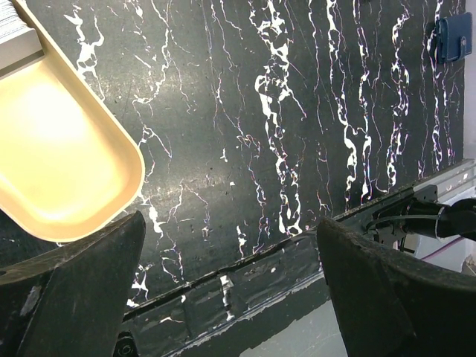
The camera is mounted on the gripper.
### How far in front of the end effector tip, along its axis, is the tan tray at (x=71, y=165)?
Approx. 8.9 centimetres

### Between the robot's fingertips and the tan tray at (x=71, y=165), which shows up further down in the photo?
The robot's fingertips

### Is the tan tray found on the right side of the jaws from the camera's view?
No

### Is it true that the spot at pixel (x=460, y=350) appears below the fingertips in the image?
Yes

